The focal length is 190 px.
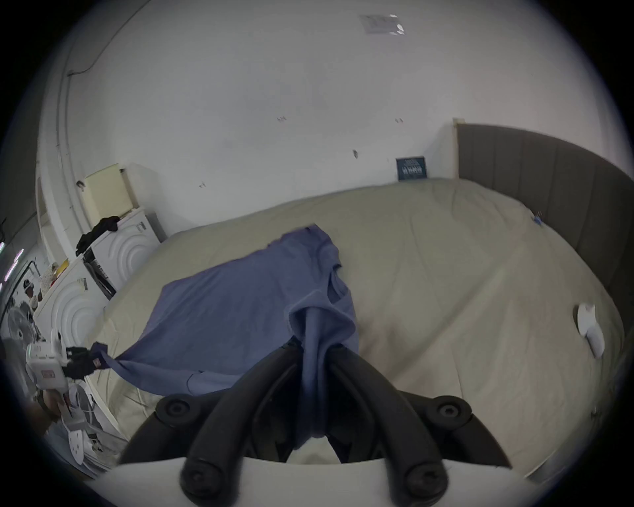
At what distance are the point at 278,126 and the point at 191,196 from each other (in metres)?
0.77

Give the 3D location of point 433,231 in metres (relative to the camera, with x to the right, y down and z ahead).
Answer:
(0.311, -0.059, 0.437)

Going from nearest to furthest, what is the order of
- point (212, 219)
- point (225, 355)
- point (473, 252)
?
point (225, 355), point (473, 252), point (212, 219)

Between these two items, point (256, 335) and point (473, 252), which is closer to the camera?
point (256, 335)

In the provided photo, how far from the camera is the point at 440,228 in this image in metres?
0.44

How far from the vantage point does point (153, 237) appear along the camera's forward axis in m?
1.12

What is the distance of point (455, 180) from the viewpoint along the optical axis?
721 mm

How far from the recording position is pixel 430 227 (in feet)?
1.50

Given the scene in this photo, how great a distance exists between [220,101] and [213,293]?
1067mm

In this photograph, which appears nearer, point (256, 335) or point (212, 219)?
point (256, 335)

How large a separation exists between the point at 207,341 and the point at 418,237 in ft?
1.76

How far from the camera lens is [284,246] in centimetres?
49.3

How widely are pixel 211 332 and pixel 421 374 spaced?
371 mm

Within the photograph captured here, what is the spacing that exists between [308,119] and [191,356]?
106.9cm

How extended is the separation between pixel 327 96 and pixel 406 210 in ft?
2.38

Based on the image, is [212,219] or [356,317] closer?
[356,317]

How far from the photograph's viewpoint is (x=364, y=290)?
1.146 ft

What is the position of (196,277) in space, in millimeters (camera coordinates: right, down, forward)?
(-393, 76, 530)

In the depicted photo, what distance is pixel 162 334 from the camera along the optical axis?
13.03 inches

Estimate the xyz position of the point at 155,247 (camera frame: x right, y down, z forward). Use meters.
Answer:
(-1.299, -0.051, 1.136)

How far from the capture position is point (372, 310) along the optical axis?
1.010 feet

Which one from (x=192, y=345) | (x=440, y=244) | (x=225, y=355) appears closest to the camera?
(x=225, y=355)

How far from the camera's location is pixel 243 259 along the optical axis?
0.53 meters
